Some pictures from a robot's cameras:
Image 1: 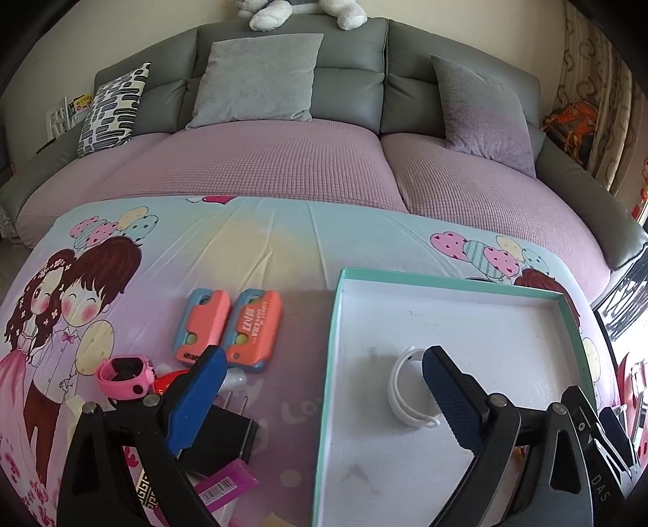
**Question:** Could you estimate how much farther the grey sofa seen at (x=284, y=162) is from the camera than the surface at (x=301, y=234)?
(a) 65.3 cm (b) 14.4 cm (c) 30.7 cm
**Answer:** b

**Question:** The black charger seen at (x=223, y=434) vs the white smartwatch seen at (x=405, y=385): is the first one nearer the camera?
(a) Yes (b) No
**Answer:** a

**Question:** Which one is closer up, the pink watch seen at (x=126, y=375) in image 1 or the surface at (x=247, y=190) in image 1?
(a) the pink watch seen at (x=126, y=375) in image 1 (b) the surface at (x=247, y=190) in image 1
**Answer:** a

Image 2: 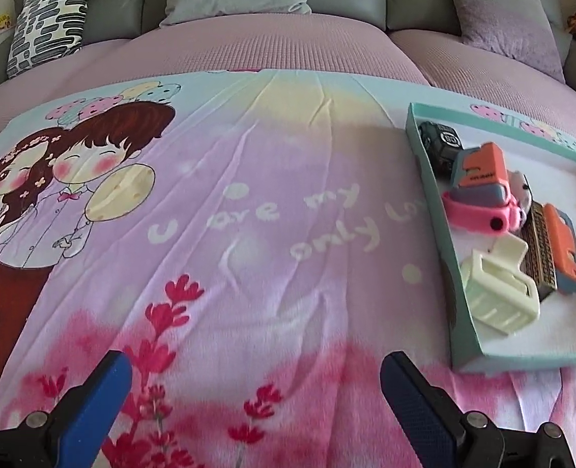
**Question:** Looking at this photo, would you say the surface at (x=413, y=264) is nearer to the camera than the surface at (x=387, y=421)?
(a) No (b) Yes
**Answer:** a

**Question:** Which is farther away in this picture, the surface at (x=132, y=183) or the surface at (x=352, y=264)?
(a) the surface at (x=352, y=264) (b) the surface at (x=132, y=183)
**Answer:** b

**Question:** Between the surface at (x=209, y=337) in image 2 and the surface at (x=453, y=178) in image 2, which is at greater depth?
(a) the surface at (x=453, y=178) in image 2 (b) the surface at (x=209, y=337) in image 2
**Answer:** a

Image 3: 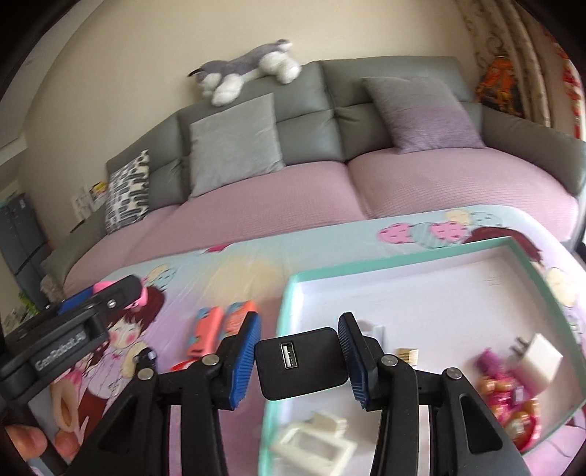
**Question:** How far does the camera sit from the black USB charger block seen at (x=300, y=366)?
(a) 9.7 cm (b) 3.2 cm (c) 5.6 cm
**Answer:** a

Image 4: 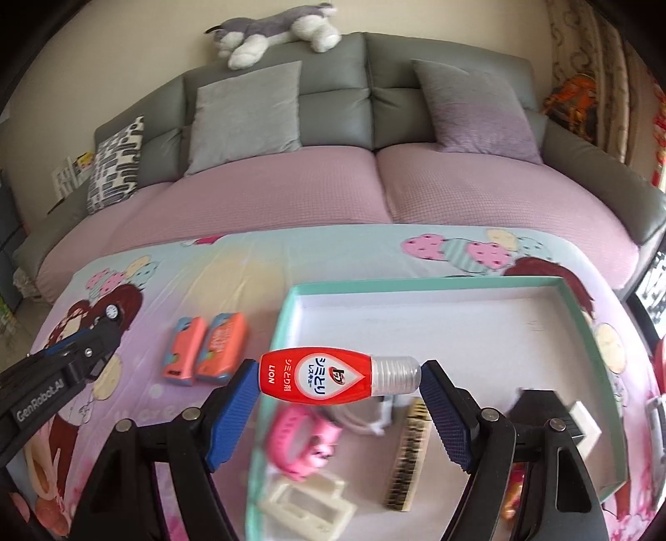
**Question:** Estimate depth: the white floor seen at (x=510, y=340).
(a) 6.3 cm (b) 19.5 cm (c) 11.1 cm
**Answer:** b

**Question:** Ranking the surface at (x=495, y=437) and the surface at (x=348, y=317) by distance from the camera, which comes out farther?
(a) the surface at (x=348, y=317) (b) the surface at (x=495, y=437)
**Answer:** a

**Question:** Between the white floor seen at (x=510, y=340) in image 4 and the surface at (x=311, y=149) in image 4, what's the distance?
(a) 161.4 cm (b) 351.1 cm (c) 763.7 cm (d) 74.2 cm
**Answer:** d

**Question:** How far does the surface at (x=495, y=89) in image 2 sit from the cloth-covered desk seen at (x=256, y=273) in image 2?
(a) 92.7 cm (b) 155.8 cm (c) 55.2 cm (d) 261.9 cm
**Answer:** c

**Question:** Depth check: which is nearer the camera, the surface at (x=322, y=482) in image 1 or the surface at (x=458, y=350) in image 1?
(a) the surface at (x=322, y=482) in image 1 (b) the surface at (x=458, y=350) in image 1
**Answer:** a

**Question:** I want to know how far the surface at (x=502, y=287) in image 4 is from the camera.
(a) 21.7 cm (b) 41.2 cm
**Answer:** a

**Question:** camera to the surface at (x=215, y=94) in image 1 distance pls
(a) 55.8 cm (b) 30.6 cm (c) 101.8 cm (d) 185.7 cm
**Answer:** a

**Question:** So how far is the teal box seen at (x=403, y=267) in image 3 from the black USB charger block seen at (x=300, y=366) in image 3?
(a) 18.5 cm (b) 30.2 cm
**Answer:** a

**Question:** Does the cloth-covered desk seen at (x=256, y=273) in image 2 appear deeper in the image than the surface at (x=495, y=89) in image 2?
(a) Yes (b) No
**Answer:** b

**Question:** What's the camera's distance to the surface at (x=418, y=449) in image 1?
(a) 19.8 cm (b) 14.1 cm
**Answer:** b

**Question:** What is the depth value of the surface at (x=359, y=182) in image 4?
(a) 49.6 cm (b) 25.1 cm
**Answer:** a

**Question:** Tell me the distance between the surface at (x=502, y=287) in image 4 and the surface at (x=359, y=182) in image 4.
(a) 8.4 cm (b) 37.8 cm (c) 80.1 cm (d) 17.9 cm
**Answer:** b

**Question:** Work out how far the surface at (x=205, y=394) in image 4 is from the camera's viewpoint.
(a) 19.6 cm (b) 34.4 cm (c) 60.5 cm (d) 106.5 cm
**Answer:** a

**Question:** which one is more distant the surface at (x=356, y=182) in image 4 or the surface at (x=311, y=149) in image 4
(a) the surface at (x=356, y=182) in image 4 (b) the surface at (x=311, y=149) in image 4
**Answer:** b

